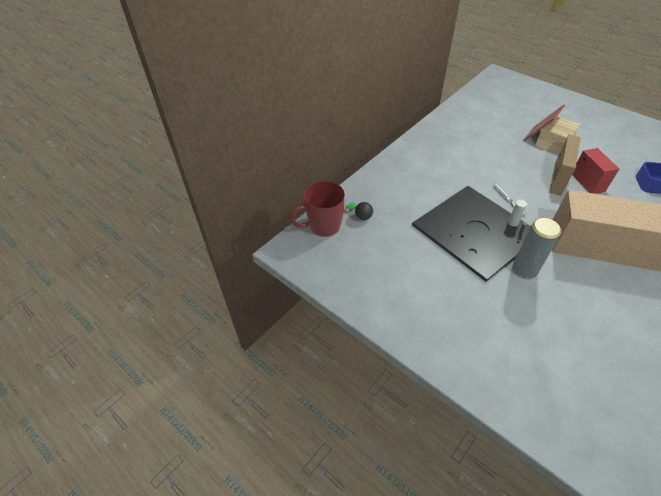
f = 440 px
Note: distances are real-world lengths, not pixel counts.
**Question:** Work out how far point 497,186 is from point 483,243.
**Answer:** 20.0 cm

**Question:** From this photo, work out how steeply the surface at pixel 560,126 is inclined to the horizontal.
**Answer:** 0 degrees

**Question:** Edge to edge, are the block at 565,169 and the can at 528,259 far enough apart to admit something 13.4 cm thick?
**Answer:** yes

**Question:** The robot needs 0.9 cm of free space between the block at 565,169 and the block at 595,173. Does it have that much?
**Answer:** yes

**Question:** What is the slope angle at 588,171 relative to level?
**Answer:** 90 degrees

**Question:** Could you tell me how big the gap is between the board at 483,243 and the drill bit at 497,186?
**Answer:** 2.1 cm

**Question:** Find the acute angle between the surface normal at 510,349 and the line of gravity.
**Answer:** 0 degrees

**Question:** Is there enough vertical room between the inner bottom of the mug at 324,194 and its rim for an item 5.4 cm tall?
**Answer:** yes

